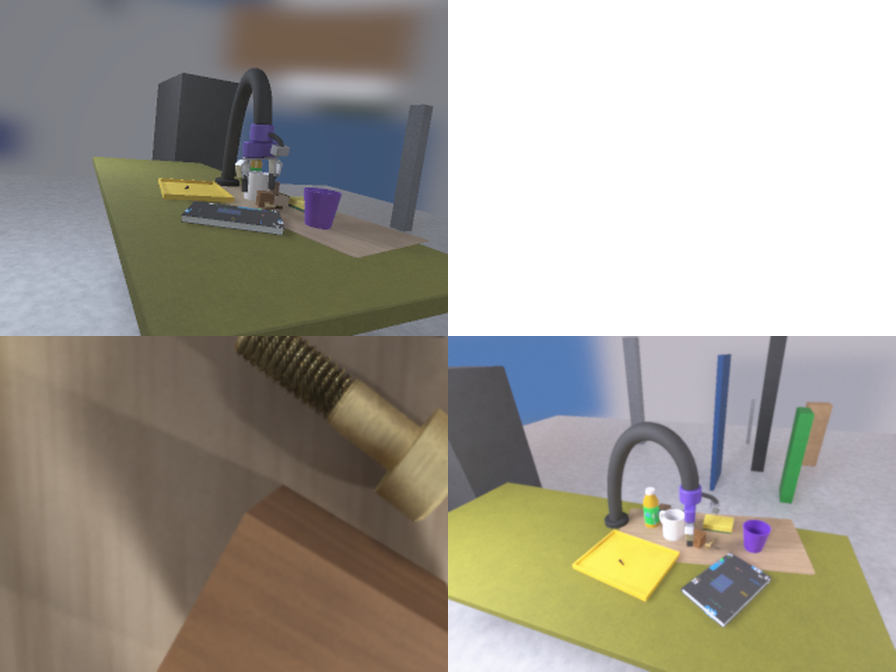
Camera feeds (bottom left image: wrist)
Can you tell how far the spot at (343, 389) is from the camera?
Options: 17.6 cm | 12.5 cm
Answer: 12.5 cm
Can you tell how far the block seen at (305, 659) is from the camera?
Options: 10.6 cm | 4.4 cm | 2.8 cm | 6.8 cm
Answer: 10.6 cm
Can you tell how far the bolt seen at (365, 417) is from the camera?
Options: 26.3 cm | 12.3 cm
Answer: 12.3 cm
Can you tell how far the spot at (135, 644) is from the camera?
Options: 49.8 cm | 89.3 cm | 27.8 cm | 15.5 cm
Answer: 15.5 cm
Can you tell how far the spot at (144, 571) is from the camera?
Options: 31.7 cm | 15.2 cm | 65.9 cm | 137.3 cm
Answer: 15.2 cm
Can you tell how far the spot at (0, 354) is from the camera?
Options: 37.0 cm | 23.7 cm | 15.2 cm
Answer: 15.2 cm
